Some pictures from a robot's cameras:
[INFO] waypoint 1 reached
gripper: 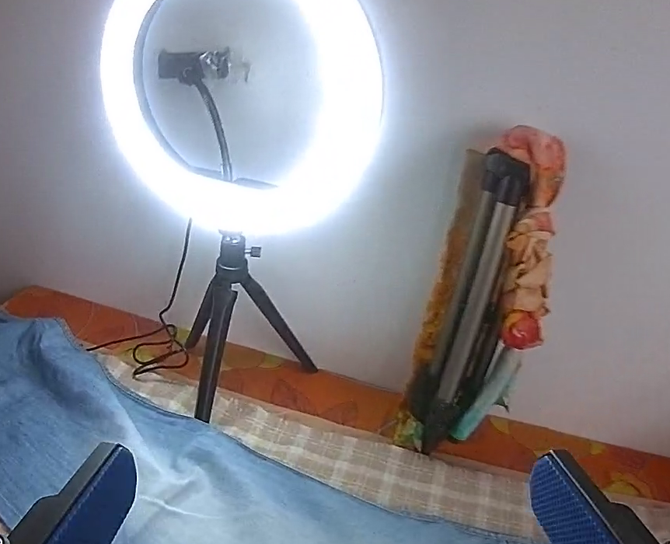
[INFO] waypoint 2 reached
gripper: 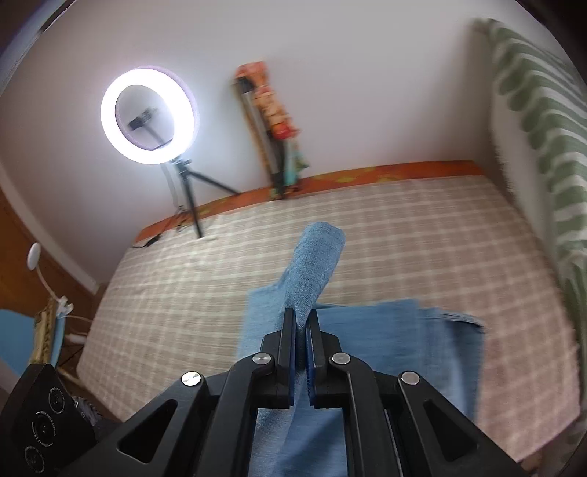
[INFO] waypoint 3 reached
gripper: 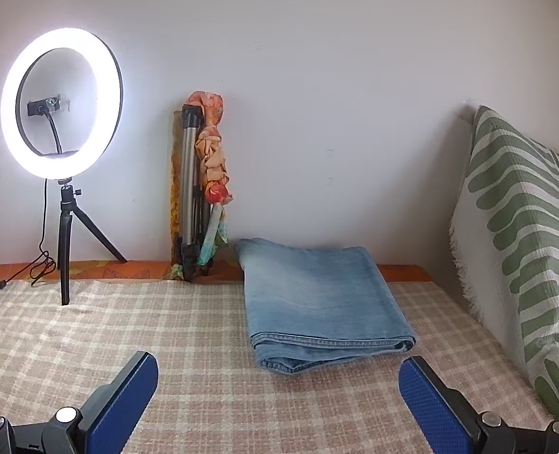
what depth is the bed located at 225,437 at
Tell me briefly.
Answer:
The bed located at 225,437 sits 24.2 centimetres from the camera.
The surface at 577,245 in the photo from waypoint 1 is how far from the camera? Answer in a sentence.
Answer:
Seen from the camera, the surface at 577,245 in the photo from waypoint 1 lies at a depth of 41.5 centimetres.
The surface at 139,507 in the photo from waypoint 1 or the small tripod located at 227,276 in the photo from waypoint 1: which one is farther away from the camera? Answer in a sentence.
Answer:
Checking the surface at 139,507 in the photo from waypoint 1 against the small tripod located at 227,276 in the photo from waypoint 1, the farther from the camera turns out to be the small tripod located at 227,276 in the photo from waypoint 1.
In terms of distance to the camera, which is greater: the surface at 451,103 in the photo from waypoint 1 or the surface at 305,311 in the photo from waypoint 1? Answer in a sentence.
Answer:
Of the pair the surface at 451,103 in the photo from waypoint 1 and the surface at 305,311 in the photo from waypoint 1, the one farther out is the surface at 305,311 in the photo from waypoint 1.
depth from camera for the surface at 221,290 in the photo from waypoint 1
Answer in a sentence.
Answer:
The camera sees the surface at 221,290 in the photo from waypoint 1 at a depth of 45.6 centimetres.
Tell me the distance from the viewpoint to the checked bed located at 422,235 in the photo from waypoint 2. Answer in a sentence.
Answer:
The checked bed located at 422,235 in the photo from waypoint 2 has a depth from the camera of 35.4 centimetres.
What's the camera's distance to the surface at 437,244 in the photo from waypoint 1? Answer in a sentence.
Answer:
The camera depth at the surface at 437,244 in the photo from waypoint 1 is 45.6 centimetres.
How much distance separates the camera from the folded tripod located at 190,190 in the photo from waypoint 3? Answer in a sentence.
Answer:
Seen from the camera, the folded tripod located at 190,190 in the photo from waypoint 3 lies at a depth of 46.4 centimetres.
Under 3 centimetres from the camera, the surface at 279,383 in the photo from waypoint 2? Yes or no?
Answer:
no
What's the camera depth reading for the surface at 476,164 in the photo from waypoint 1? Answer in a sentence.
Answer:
From the lens, the surface at 476,164 in the photo from waypoint 1 is about 39.6 centimetres away.
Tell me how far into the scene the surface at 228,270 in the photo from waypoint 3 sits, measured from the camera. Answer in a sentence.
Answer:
The camera is separated from the surface at 228,270 in the photo from waypoint 3 by 55.5 centimetres.
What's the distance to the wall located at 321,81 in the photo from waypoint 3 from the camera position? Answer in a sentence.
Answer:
The distance from the camera to the wall located at 321,81 in the photo from waypoint 3 is 48.8 centimetres.
